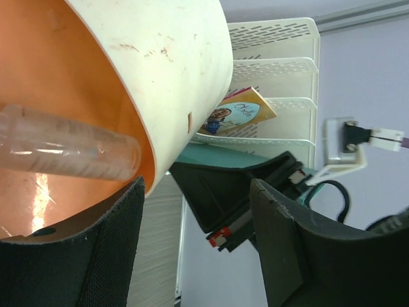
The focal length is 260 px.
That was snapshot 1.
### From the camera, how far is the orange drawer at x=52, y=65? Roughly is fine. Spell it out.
eight inches

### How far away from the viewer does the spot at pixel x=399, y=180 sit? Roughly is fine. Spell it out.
eighteen inches

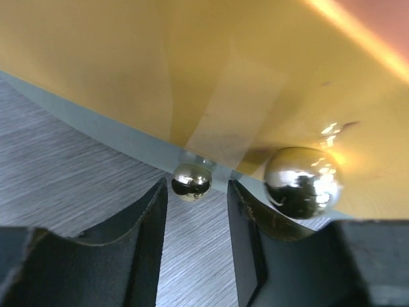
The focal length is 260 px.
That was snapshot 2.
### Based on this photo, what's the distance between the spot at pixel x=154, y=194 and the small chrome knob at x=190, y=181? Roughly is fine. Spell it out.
one inch

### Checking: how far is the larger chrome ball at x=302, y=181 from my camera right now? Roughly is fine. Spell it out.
three inches

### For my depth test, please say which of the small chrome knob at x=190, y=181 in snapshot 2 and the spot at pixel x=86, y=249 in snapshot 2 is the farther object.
the small chrome knob at x=190, y=181 in snapshot 2

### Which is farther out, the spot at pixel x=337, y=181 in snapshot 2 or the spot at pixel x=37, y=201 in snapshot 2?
the spot at pixel x=37, y=201 in snapshot 2

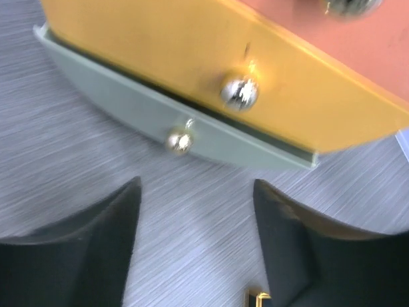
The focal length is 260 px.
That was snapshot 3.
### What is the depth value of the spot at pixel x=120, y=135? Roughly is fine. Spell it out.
ten inches

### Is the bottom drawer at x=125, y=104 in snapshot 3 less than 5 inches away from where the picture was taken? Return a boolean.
false

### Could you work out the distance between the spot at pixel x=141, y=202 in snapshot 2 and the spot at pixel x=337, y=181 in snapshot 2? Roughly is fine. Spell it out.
three inches

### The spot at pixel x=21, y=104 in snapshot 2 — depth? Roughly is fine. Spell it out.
seven inches

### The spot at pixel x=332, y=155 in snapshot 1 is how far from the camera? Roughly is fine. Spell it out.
eight inches

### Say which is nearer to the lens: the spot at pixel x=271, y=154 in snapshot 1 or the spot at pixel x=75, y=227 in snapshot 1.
the spot at pixel x=75, y=227 in snapshot 1

